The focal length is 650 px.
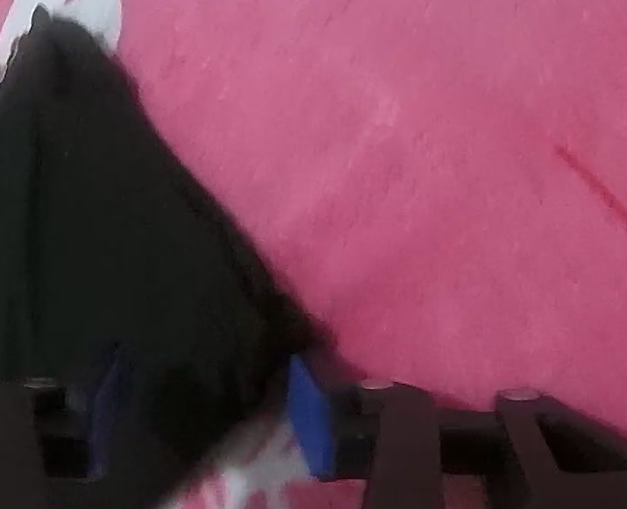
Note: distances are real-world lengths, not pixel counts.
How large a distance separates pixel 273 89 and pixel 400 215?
7.0 centimetres

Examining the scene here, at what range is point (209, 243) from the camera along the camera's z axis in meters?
0.178

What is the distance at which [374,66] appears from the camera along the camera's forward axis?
0.573 feet

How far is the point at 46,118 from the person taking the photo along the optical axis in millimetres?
258

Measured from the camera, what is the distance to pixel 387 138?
0.163 m

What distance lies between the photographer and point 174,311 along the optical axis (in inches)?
6.84

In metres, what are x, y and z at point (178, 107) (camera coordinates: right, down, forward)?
(-0.048, -0.052, 0.227)

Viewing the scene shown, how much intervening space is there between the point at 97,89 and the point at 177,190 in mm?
83

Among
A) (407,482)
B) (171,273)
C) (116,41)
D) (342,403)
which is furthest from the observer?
(116,41)

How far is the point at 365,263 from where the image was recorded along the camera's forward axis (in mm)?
154

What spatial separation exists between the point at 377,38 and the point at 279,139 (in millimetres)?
41

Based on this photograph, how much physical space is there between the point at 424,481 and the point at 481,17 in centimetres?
12.1

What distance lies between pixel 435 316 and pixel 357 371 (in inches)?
0.86

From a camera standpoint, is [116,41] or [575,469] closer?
[575,469]

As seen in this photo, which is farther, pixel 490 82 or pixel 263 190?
pixel 263 190

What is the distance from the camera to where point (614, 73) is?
0.417ft

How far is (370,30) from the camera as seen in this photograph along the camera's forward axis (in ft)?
0.592

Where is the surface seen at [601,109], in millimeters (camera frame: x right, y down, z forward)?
(61, -29, 127)

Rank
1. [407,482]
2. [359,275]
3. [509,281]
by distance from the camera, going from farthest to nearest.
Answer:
[359,275], [509,281], [407,482]

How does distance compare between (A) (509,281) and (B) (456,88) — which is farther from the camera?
(B) (456,88)

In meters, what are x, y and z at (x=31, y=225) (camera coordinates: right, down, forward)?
(-0.107, -0.010, 0.233)

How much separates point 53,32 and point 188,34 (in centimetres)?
11.1

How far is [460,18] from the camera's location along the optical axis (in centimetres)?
16.0
